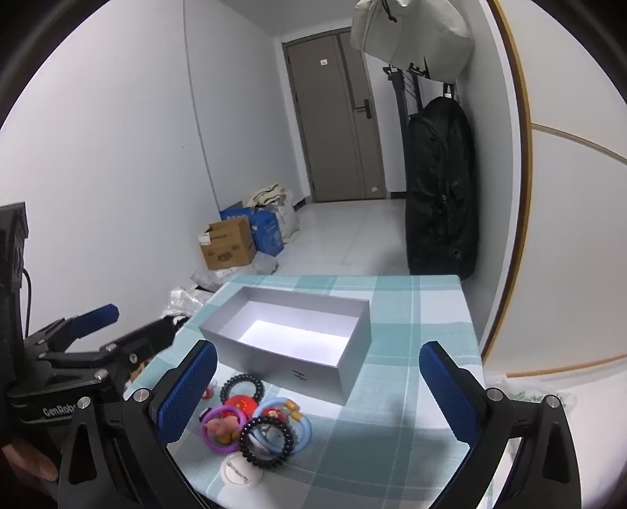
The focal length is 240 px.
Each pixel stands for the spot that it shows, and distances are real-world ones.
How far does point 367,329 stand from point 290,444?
0.483 feet

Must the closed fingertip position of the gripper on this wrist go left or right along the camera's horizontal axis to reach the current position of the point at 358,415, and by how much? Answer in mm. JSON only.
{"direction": "right", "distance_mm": 36}

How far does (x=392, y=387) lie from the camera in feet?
0.72

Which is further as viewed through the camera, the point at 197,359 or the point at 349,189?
the point at 349,189

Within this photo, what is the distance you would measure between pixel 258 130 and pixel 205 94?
0.65 meters

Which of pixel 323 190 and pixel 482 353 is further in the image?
pixel 323 190

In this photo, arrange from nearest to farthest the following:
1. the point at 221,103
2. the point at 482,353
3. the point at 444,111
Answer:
the point at 444,111 < the point at 482,353 < the point at 221,103

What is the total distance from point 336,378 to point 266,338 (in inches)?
6.08

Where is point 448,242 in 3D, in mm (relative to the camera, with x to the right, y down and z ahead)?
(272, -61, 456)

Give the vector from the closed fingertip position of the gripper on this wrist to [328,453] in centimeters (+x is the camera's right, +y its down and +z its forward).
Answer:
(0.7, 12.2, 3.7)

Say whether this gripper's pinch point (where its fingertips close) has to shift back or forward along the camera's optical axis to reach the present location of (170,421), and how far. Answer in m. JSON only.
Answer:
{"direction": "back", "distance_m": 0.076}

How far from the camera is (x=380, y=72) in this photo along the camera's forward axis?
1.70 metres

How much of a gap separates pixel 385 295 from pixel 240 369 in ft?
0.76

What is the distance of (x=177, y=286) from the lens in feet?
3.65

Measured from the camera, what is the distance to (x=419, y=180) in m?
0.44

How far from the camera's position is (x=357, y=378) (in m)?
0.24

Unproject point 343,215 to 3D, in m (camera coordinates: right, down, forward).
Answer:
(0.212, -0.504, 2.127)

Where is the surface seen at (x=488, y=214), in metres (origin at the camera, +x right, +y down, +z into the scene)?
(0.330, -0.111, 0.378)

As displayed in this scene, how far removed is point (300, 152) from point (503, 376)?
2592 millimetres

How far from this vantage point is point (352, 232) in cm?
174.6

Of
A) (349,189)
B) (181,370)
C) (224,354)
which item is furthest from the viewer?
(349,189)

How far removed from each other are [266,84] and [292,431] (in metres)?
2.49

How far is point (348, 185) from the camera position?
8.138 ft

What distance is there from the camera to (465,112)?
378mm

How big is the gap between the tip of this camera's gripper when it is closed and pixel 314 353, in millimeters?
164

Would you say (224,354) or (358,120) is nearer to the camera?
(224,354)

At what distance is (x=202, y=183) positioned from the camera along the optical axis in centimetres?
124.8
